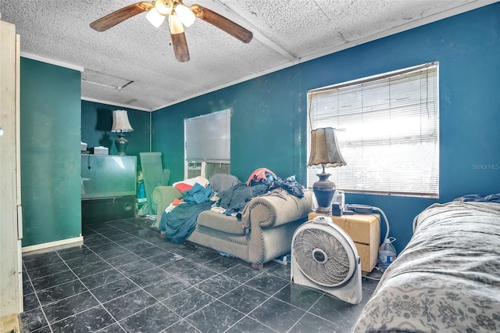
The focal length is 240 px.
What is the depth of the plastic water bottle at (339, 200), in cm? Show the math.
Edge pixels: (342, 190), (342, 210)
Actual size ~ 20.3 cm
Size in the image = 210 - 190 = 20 px
Depth = focal length * actual size / size in the image = 240 * 20.3 / 20 = 243.6 cm
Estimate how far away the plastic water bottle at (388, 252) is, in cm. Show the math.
Edge pixels: (387, 237), (383, 271)
Actual size ~ 32.6 cm
Size in the image = sqrt((387 - 383)**2 + (271 - 237)**2) = 34 px
Depth = focal length * actual size / size in the image = 240 * 32.6 / 34 = 230.1 cm
